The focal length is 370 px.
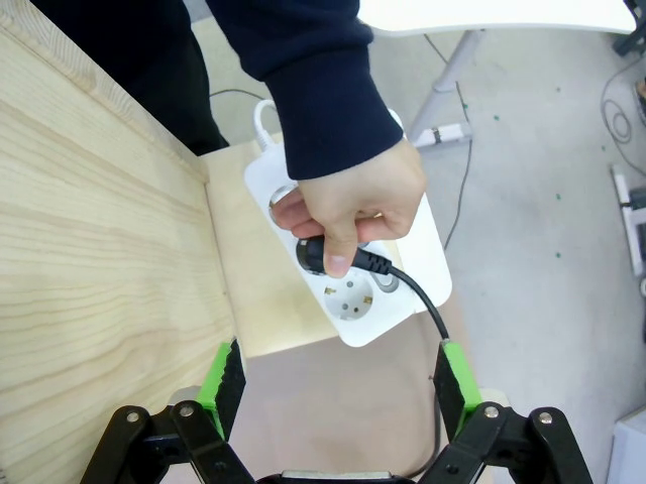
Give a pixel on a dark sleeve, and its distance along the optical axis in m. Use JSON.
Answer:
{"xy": [308, 81], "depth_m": 0.165}

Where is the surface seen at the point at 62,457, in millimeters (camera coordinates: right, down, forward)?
(-80, 63, 78)

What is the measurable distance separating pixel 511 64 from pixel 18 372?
184.8 centimetres

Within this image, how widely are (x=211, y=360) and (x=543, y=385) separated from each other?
1.50 m

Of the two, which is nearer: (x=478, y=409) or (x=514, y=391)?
(x=478, y=409)

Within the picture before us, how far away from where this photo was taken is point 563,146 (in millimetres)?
1341

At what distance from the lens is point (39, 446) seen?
71 millimetres

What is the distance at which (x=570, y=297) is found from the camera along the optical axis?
128.4 cm

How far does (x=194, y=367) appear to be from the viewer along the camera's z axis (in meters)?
0.21

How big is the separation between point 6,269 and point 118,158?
0.11 m

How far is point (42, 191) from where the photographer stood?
0.340ft

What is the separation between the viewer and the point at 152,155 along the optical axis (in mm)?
218

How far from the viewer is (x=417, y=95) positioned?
136.5cm

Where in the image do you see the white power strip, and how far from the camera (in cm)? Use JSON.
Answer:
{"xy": [424, 265], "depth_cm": 32.5}

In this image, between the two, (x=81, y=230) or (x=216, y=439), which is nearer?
(x=216, y=439)

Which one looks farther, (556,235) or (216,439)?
(556,235)

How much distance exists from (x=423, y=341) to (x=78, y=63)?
38.0cm

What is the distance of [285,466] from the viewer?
365 mm

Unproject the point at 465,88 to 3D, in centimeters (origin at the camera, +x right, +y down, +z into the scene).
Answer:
(60.3, -68.7, 137.0)
